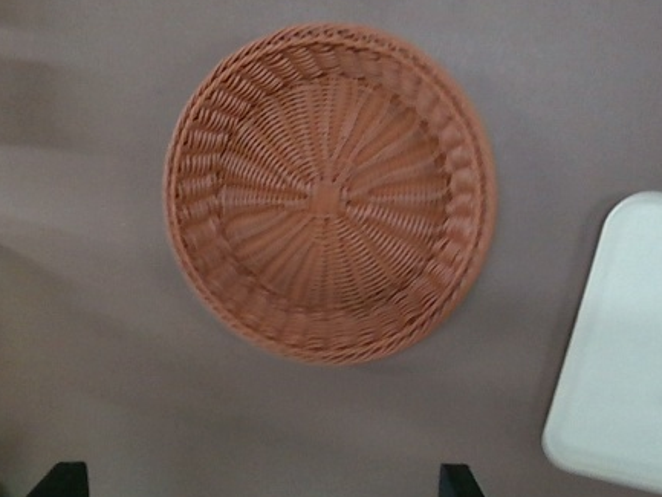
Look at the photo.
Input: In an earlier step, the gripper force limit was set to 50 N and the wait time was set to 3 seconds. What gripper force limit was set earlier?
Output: The gripper force limit was set to 50 N.
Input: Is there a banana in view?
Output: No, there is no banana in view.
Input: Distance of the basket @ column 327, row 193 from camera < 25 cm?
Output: No
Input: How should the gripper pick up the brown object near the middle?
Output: Grip it gently by its rim and lift it slowly while keeping it level.
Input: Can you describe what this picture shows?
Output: An empty, round, reddish-brown woven basket sits on a plain greyish surface, with part of a pale, rounded-corner object at the right and two dark gripper tips at the bottom edge.
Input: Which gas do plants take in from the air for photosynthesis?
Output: Plants take in carbon dioxide for photosynthesis.
